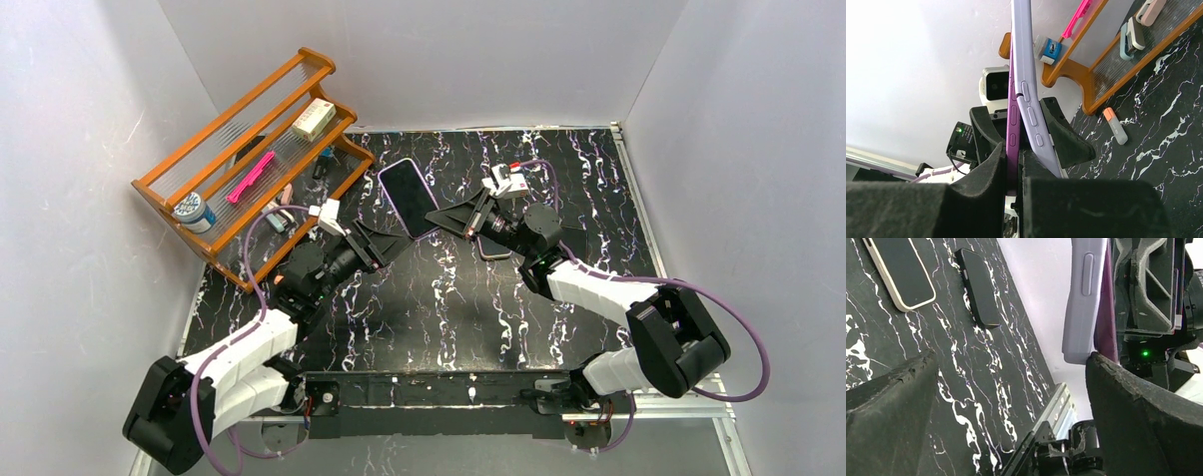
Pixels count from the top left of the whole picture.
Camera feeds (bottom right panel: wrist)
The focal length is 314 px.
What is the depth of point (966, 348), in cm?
49.3
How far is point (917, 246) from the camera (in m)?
0.47
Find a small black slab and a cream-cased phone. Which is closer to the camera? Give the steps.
Small black slab: pixel (979, 287), depth: about 57.5 cm
Cream-cased phone: pixel (892, 251), depth: about 39.8 cm
Comparison: 39.8 < 57.5
Closer to the camera: cream-cased phone
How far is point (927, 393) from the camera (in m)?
0.13
